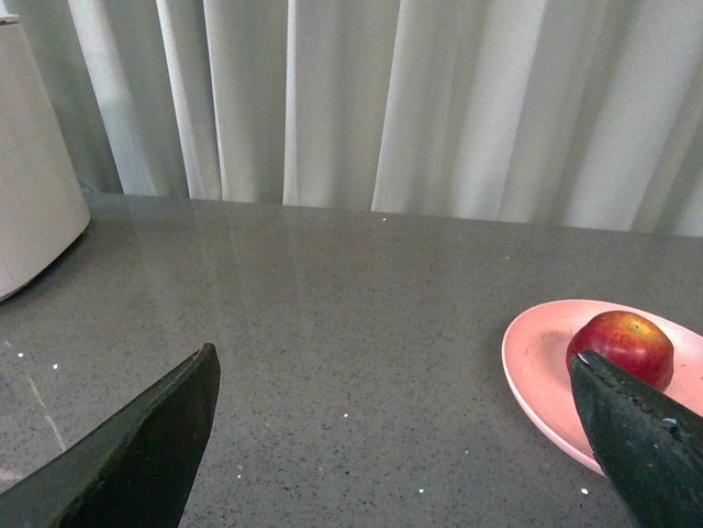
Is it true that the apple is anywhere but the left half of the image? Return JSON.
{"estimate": "yes"}
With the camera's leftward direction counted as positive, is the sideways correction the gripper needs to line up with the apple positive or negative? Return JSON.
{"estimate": "negative"}
